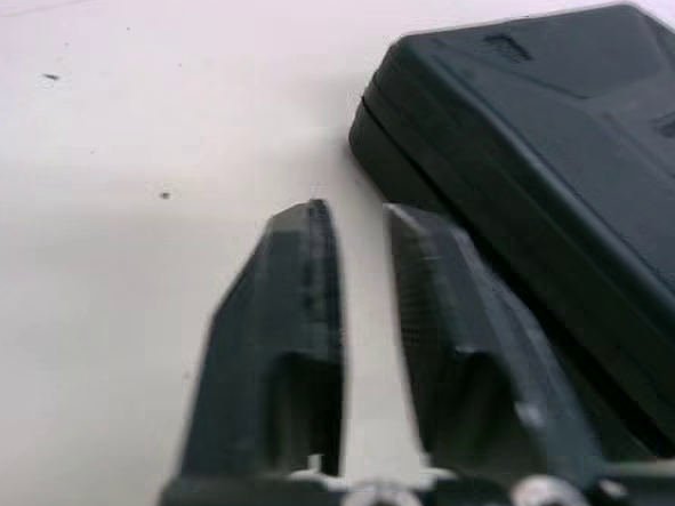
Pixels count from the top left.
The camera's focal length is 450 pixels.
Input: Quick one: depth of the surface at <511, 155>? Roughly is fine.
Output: Approximately 14 centimeters.
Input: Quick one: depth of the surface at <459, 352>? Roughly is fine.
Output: Approximately 6 centimeters.
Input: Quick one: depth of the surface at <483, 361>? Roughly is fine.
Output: Approximately 6 centimeters.
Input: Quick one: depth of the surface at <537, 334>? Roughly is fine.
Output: Approximately 6 centimeters.
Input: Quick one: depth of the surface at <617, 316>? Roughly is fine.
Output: Approximately 13 centimeters.
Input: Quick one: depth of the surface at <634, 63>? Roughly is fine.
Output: Approximately 20 centimeters.
